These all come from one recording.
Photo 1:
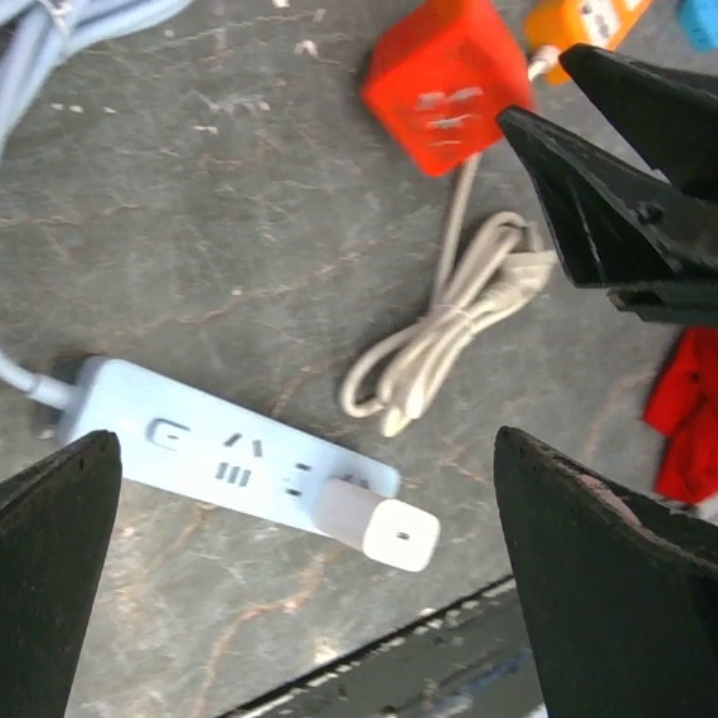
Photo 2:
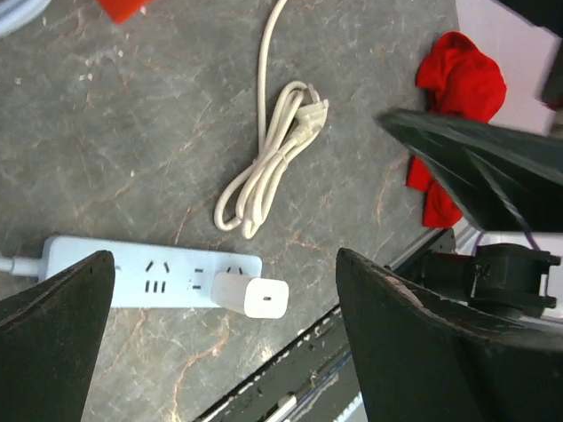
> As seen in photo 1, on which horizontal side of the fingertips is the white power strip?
left
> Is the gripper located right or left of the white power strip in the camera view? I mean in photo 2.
right
